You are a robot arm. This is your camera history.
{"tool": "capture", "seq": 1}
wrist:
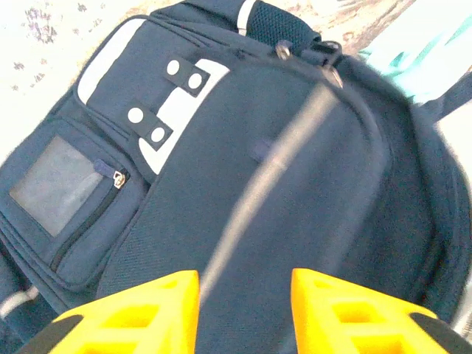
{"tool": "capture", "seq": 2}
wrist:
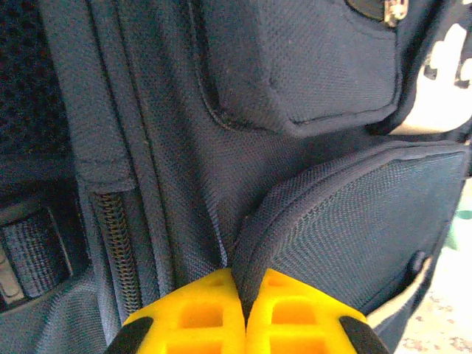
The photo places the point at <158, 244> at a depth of 85 mm.
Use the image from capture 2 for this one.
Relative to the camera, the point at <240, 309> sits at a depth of 66 mm.
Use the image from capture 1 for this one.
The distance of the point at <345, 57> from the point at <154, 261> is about 252 mm.
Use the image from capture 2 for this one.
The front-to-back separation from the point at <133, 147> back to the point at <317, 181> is 23 mm.
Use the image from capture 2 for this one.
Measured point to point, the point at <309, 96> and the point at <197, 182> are 42 mm apart.
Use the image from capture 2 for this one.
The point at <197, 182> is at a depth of 82 mm.
